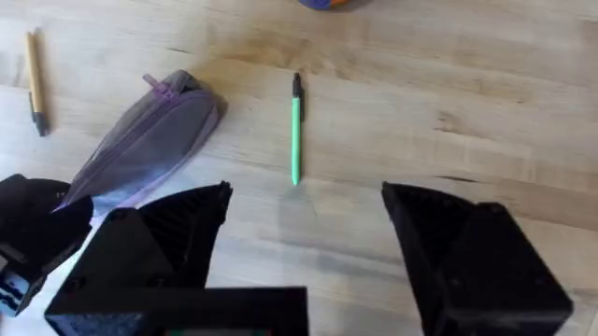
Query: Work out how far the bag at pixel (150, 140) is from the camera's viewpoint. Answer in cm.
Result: approximately 36.5cm
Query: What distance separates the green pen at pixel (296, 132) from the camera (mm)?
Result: approximately 444mm
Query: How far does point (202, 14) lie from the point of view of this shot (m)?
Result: approximately 0.467m
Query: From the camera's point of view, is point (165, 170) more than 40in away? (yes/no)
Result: no
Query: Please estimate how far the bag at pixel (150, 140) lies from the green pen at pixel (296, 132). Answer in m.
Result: approximately 0.174m
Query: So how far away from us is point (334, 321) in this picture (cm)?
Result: approximately 43.0cm
